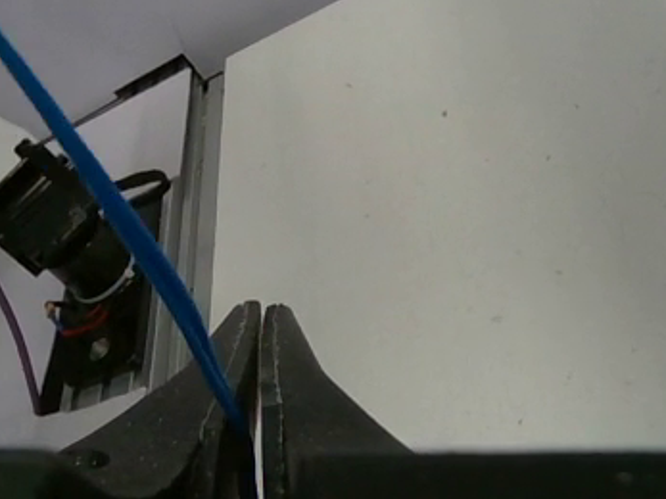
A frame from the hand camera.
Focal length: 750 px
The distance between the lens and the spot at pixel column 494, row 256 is 47 cm.
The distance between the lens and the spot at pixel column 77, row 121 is 90 cm.
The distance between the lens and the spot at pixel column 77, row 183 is 55 cm.
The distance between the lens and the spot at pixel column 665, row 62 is 51 cm.
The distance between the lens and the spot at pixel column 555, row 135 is 51 cm.
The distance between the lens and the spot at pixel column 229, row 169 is 68 cm.
